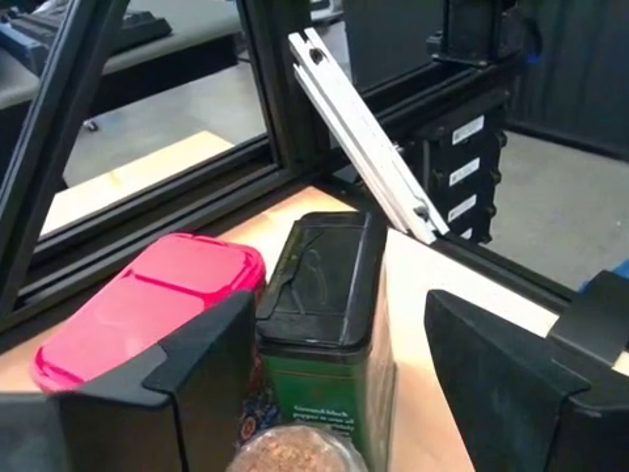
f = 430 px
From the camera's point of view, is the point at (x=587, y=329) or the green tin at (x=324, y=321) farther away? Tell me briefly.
Farther: the point at (x=587, y=329)
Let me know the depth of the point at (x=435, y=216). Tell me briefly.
Approximately 0.264 metres.
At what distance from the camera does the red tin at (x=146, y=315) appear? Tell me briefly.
0.125 metres or so.
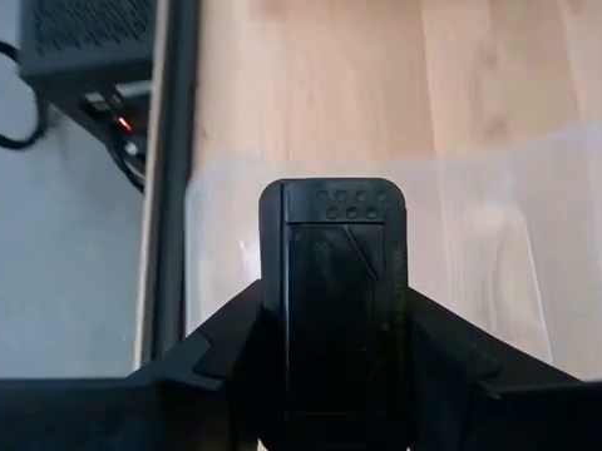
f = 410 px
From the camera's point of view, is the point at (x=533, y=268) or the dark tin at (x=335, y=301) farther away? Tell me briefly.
Farther: the point at (x=533, y=268)
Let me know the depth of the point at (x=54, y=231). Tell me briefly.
Approximately 1.154 metres.
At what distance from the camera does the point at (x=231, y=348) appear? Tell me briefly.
0.067 metres or so.
